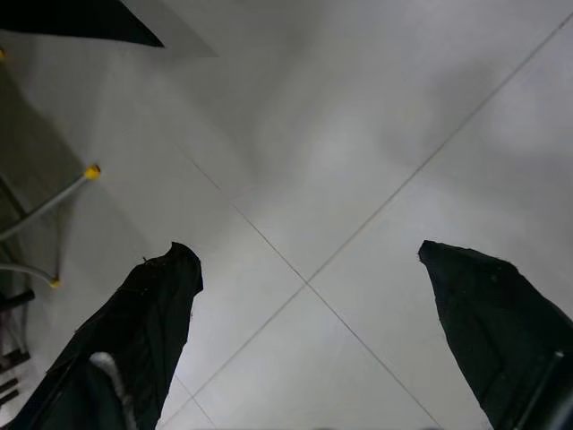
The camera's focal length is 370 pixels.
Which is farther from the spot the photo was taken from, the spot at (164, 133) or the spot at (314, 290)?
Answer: the spot at (164, 133)
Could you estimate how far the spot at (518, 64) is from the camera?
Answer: 0.425 meters
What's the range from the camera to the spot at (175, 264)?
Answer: 0.085 meters
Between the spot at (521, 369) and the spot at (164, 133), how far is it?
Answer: 0.848 meters
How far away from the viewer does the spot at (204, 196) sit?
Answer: 0.804 meters
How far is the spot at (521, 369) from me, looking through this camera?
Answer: 0.065 meters
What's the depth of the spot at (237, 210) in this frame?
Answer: 0.764 meters
